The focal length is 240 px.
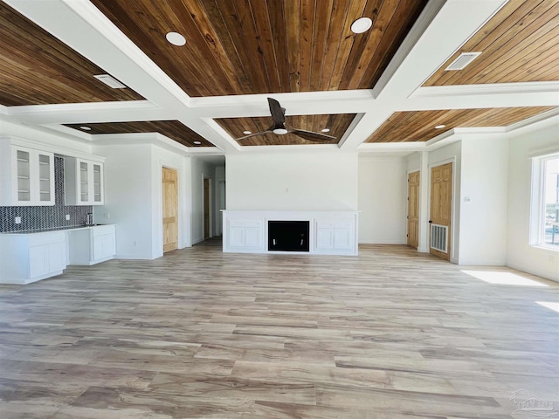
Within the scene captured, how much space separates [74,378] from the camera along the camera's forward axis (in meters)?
1.83

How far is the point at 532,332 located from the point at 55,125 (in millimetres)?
7439

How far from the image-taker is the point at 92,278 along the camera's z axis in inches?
165

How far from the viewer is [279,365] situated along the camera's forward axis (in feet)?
6.49

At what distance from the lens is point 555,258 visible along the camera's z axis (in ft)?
13.3

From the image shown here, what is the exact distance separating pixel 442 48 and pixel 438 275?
3.80 metres

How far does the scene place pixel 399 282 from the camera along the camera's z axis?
13.2 feet

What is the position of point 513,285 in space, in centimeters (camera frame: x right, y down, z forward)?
(371, 121, 383)

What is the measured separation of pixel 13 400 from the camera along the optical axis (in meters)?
1.63

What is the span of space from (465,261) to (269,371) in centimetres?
517

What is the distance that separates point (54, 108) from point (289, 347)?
4.63 metres

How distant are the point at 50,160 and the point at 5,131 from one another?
68 centimetres

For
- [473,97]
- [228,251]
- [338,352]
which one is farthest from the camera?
[228,251]

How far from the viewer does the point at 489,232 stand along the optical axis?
5086 millimetres

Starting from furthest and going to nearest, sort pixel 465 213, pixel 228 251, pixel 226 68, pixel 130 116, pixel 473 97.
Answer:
pixel 228 251 → pixel 465 213 → pixel 130 116 → pixel 473 97 → pixel 226 68

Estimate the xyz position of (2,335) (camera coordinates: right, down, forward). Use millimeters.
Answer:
(-2763, 1257, 2408)

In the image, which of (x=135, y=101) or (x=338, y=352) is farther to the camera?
(x=135, y=101)

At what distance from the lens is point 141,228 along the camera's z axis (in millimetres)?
5637

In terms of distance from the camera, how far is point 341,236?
609 centimetres

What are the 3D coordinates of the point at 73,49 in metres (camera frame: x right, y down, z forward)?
(-1.86, -1.45, 2.19)

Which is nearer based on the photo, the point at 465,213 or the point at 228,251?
the point at 465,213

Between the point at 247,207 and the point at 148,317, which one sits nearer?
the point at 148,317

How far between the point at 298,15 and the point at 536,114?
4529 millimetres
